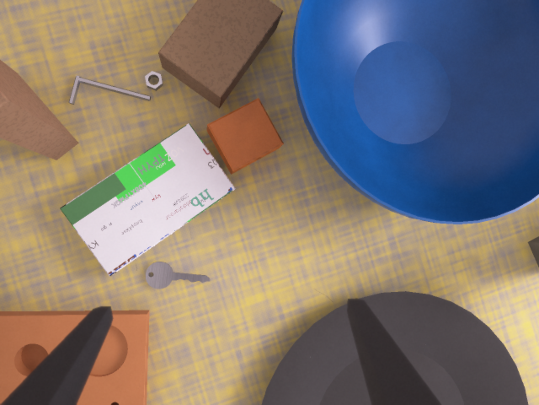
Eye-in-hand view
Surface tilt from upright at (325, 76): 55 degrees
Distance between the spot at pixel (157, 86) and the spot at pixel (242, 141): 86 millimeters
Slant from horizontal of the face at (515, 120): 42 degrees
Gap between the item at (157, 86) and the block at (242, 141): 52 millimeters
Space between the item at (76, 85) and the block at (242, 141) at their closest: 52 millimeters
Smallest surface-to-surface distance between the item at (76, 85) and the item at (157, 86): 6 millimeters
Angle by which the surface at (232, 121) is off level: 0 degrees
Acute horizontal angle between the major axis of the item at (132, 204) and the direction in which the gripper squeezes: 34 degrees
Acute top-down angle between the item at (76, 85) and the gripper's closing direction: 15 degrees
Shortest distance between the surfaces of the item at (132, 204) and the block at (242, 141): 5 millimeters
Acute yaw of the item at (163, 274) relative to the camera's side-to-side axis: 16 degrees
